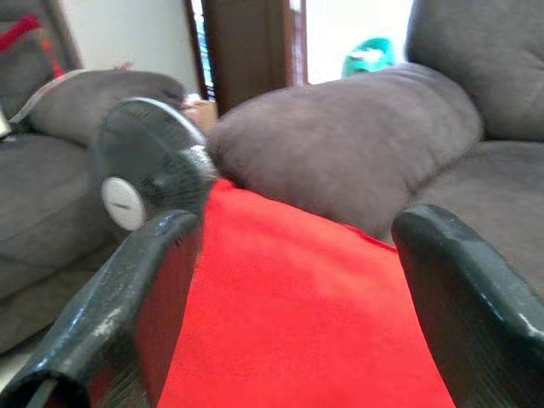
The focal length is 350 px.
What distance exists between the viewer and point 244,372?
337 millimetres

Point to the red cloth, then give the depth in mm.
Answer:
(297, 307), 322 mm

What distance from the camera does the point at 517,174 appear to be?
513 mm

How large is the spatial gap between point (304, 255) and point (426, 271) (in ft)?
0.863

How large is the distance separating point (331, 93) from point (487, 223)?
26.6cm

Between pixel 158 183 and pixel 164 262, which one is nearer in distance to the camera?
pixel 164 262

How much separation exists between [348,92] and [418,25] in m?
0.433

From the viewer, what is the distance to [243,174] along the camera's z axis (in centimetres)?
43.5

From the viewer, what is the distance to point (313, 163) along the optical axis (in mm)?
393

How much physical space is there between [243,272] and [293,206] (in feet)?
0.310

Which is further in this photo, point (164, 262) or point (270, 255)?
point (270, 255)

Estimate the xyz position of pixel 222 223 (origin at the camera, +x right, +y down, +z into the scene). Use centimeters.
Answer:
(-5.9, 2.5, 40.2)

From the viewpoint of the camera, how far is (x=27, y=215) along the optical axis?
0.675 m

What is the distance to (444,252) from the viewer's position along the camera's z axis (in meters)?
0.074

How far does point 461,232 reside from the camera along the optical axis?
77mm

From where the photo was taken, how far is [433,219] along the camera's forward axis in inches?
3.36

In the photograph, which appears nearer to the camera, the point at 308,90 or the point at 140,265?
the point at 140,265

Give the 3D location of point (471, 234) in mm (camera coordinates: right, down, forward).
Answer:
(44, 7, 76)
